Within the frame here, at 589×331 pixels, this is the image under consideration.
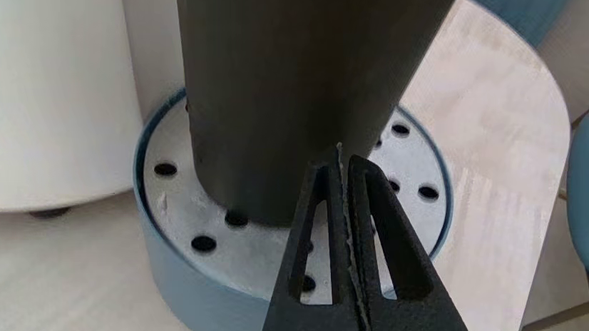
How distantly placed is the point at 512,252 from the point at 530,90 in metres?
0.15

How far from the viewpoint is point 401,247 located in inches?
3.94

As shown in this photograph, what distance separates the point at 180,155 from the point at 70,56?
51 millimetres

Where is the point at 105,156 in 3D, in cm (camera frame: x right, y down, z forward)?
(-7.4, -0.3, 18.4)

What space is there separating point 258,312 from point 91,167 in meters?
0.09

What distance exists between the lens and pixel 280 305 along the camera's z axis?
0.270 ft

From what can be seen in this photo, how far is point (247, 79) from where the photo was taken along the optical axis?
0.11 m

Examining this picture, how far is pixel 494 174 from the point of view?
0.881 feet

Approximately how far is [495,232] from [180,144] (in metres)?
0.16

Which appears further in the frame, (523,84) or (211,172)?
(523,84)

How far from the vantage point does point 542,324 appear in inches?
31.88

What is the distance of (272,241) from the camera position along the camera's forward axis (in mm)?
159

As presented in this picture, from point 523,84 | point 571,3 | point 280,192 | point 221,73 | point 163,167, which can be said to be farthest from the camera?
point 571,3

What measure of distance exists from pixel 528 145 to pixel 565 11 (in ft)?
2.92

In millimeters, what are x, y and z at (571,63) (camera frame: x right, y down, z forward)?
(636, -232, 1071)

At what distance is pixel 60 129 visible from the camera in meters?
0.17

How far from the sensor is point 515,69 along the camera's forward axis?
0.34 metres

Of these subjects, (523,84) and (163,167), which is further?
(523,84)

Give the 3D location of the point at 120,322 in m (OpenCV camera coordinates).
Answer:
(-0.068, 0.062, 0.182)

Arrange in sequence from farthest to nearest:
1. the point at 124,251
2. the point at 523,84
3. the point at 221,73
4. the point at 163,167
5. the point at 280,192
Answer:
the point at 523,84 > the point at 124,251 > the point at 163,167 > the point at 280,192 > the point at 221,73

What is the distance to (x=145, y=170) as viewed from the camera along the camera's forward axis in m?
0.17

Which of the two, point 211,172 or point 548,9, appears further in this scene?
point 548,9
